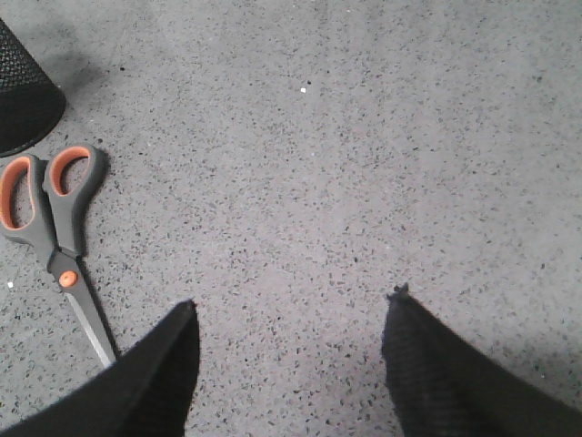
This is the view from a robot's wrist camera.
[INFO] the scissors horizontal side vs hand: Left.
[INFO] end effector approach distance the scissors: 17 cm.
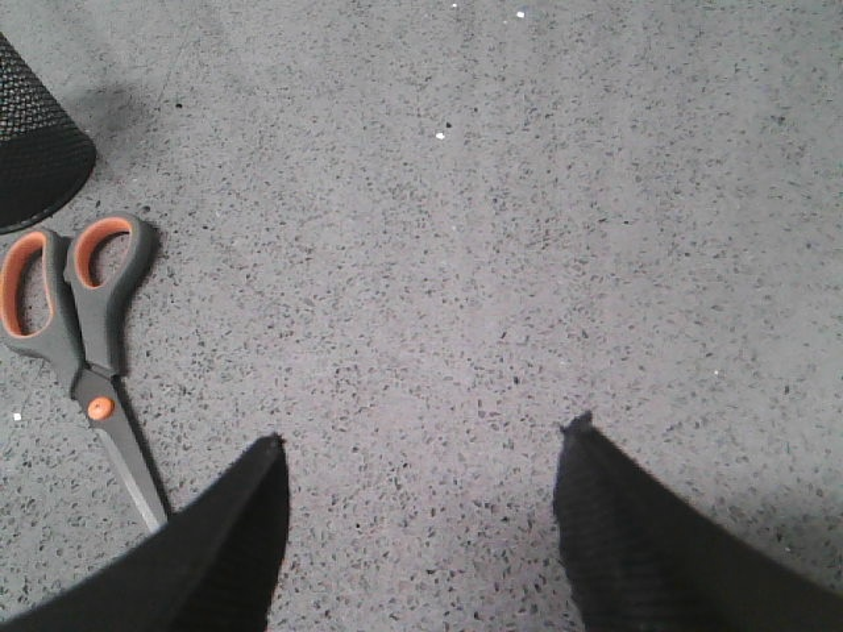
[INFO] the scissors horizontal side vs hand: Left.
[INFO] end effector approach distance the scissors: 17 cm.
